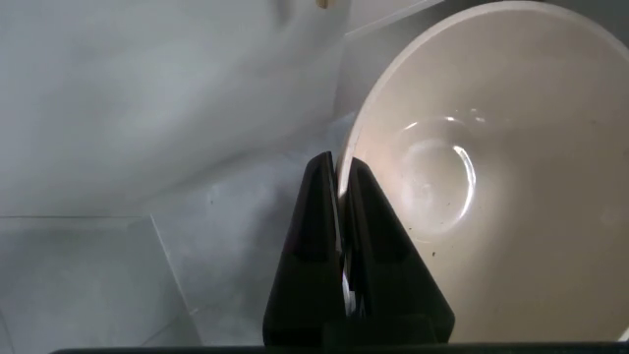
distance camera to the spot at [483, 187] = 171 mm
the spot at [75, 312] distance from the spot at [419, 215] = 474 mm
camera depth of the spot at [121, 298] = 514 mm
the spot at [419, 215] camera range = 167 mm
